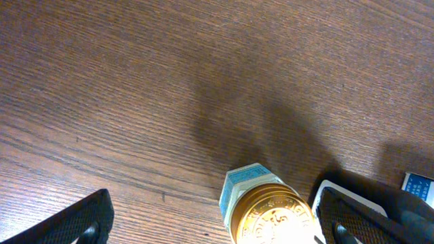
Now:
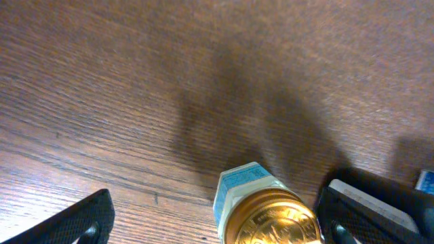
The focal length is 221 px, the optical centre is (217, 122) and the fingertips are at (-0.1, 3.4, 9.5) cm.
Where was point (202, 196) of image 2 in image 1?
[205, 195]
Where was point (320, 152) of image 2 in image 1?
[312, 156]
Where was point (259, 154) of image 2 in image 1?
[256, 157]
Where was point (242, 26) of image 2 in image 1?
[240, 43]
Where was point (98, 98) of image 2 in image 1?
[113, 107]
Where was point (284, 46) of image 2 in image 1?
[278, 60]
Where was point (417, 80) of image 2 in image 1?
[399, 91]
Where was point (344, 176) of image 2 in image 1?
[335, 178]
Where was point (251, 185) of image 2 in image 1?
[254, 180]
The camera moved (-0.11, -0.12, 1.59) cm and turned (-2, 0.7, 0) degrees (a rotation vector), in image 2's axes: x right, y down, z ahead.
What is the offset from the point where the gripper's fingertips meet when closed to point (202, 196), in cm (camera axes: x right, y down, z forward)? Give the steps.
Match in image 1: (205, 195)
Lens distortion: small
Without the rotation = (205, 195) rotated by (2, -0.7, 0) degrees = (202, 187)
Shift in y = 187 - 196 = -9 px, too small to triangulate
Depth: about 13.5 cm
Right of the camera = (x - centre x) * depth / focal length = (202 - 217) * 13.5 / 221 = -0.9 cm
Down from the camera = (y - centre y) * depth / focal length = (196 - 122) * 13.5 / 221 = 4.5 cm
Offset = (right, down, depth) - fingertips = (-0.9, 4.5, 13.5) - (-0.1, 3.4, 9.5) = (-0.8, 1.1, 4.0) cm
Between the fingers? no
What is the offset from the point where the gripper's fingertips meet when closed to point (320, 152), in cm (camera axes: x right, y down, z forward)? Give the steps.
Match in image 1: (312, 156)
Lens distortion: small
Without the rotation = (312, 156) rotated by (2, -0.7, 0) degrees = (308, 148)
Shift in x = 308 - 320 = -12 px
Pixels from centre = 308 - 217 = 91 px
Depth = (focal length * move right - pixels from centre * move ahead) / shift = (221 * (-0.11) - 91 * 1.59) / (-12) = (-24.31 - 144.69) / (-12) = -169 / (-12) = 14.1 cm
Right of the camera = (x - centre x) * depth / focal length = (320 - 217) * 14.1 / 221 = 6.6 cm
Down from the camera = (y - centre y) * depth / focal length = (152 - 122) * 14.1 / 221 = 1.9 cm
Offset = (right, down, depth) - fingertips = (6.6, 1.9, 14.1) - (-0.1, 3.4, 9.5) = (6.7, -1.5, 4.6) cm
Between the fingers? no
